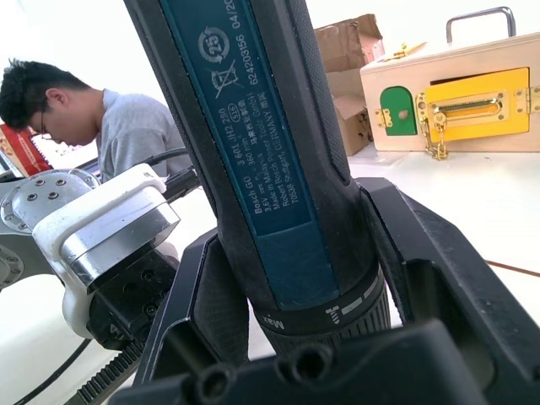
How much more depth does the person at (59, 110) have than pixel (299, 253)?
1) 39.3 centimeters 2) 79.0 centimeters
2
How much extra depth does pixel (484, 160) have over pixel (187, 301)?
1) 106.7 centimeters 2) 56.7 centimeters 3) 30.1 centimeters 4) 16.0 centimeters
3
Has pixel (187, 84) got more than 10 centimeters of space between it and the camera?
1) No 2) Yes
1
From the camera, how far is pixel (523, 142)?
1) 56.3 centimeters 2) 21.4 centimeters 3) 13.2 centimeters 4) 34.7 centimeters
4
